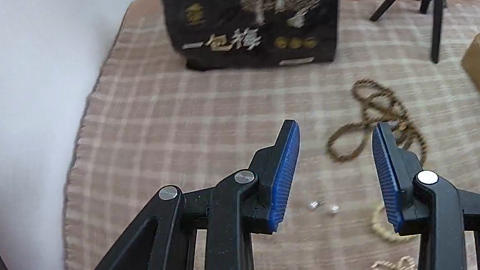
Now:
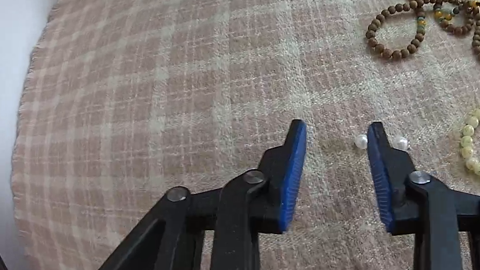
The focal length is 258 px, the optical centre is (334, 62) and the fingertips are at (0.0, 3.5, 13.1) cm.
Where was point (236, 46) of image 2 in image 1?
[249, 139]
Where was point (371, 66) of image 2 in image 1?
[327, 162]
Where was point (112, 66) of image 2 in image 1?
[168, 135]
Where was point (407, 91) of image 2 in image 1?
[345, 180]
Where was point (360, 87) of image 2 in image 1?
[317, 174]
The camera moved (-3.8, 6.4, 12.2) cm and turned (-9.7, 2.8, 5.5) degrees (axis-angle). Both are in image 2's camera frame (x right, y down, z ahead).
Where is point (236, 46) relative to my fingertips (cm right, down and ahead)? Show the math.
In image 1: (249, 139)
Lens distortion: too large to triangulate
Depth: about 17.3 cm
Right of the camera: about -6.9 cm
Down from the camera: about -1.2 cm
From the fingertips = (right, down, depth) - fingertips = (-6.9, -1.2, 17.3) - (0.0, 3.5, 13.1) = (-6.9, -4.7, 4.2) cm
Between the fingers? no
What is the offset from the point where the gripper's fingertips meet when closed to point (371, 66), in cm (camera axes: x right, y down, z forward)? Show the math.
In image 1: (327, 162)
Lens distortion: too large to triangulate
Depth: about 17.1 cm
Right of the camera = (x - centre x) * depth / focal length = (371 - 334) * 17.1 / 258 = 2.5 cm
Down from the camera = (y - centre y) * depth / focal length = (66 - 62) * 17.1 / 258 = 0.3 cm
From the fingertips = (right, down, depth) - fingertips = (2.5, 0.3, 17.1) - (0.0, 3.5, 13.1) = (2.5, -3.2, 4.0) cm
Between the fingers? no
